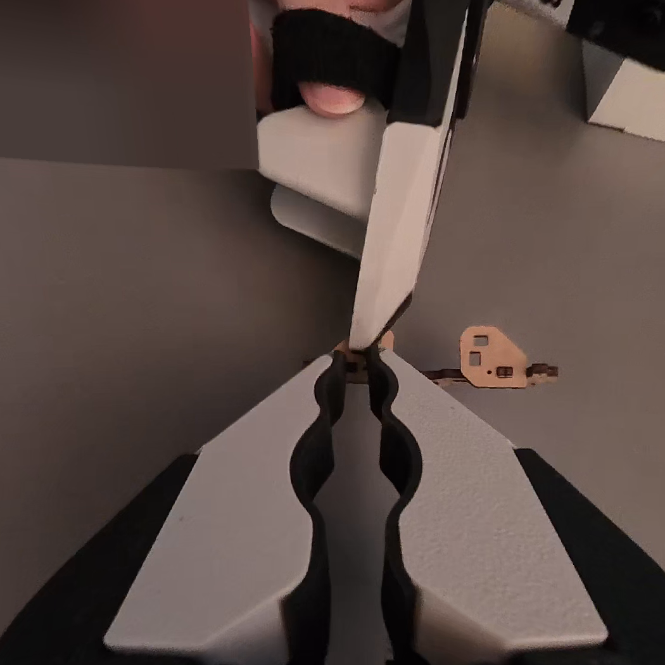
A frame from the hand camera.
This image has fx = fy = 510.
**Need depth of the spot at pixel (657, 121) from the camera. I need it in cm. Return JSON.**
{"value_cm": 25.2}

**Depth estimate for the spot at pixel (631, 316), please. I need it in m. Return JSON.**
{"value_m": 0.200}

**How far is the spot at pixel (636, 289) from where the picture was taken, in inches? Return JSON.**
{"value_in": 8.2}

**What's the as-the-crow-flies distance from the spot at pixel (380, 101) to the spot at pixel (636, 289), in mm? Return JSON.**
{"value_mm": 130}

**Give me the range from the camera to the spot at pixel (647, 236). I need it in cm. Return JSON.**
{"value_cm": 22.4}

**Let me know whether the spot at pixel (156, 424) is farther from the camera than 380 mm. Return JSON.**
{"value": false}

